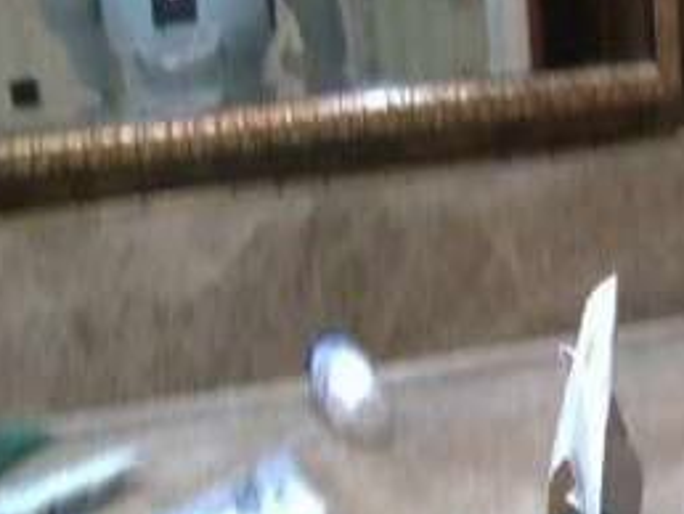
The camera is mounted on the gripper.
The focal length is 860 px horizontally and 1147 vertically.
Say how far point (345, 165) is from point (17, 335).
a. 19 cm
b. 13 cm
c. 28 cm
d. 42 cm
c
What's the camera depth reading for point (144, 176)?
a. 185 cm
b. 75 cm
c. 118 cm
b
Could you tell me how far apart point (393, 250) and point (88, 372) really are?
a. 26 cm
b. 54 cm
a
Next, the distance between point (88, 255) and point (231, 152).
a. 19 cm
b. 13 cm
b
